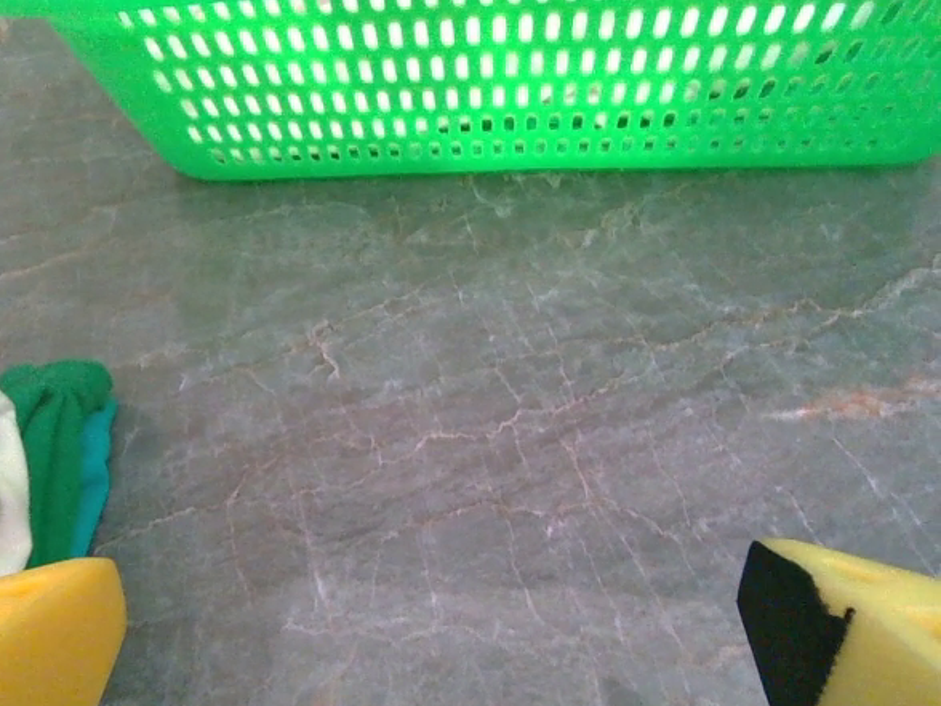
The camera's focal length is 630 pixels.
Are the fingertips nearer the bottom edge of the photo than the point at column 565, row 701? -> no
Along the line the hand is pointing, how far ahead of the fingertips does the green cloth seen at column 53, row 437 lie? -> about 63 millimetres
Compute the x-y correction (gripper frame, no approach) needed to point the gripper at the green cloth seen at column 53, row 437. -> 97 millimetres to the left, then 20 millimetres down
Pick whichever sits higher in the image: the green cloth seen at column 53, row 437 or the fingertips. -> the green cloth seen at column 53, row 437
